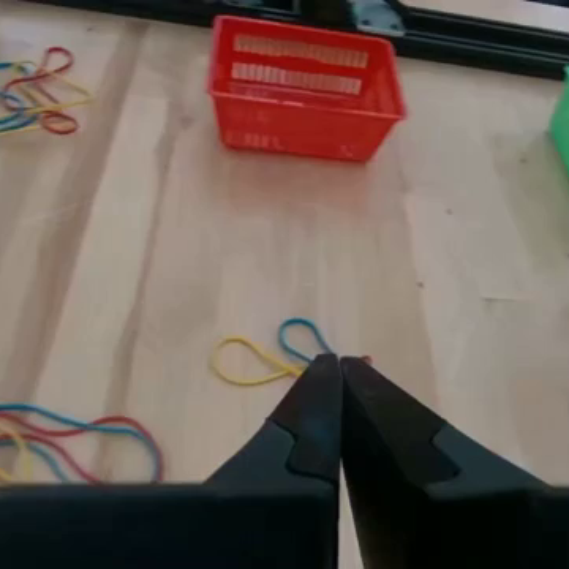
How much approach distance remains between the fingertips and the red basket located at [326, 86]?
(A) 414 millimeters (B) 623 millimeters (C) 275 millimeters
A
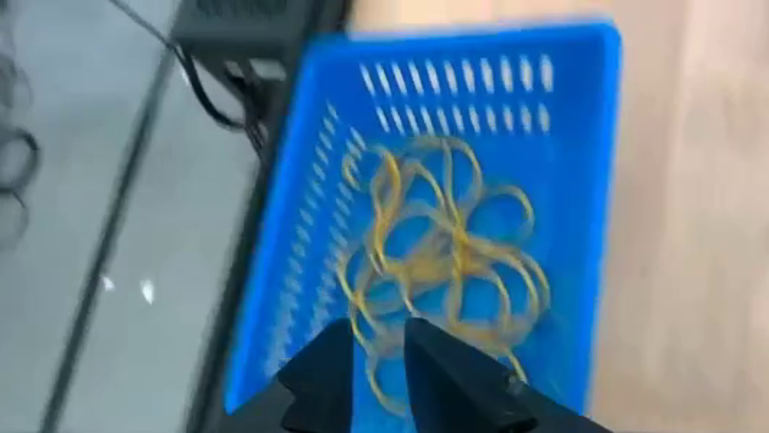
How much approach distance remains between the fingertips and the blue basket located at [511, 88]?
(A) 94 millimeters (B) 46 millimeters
A
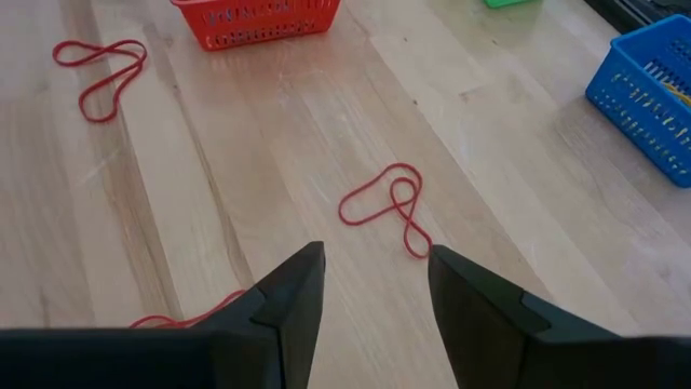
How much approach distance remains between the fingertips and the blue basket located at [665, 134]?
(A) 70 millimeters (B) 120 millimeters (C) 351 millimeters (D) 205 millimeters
D
